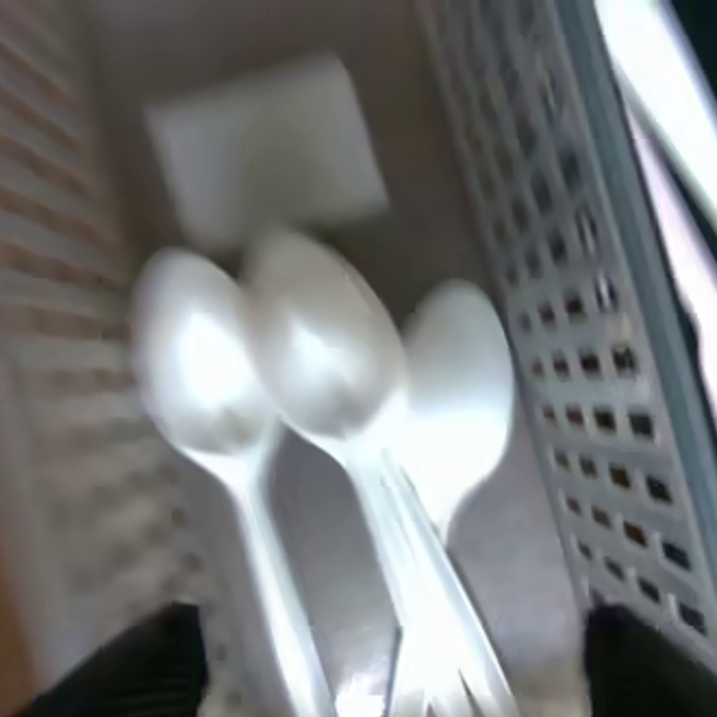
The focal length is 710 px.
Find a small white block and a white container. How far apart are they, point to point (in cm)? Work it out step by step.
Small white block: at (261, 140), depth ≈ 21.1 cm
White container: at (555, 326), depth ≈ 17.5 cm
Offset across the image ≈ 9.9 cm
Depth offset = 21.1 − 17.5 = 3.6 cm
Straight-line distance = √(offset across the image² + depth offset²) = √(9.9² + 3.6²) = 10.5 cm
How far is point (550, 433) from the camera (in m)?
0.201
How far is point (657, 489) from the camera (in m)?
0.142
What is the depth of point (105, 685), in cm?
6.9
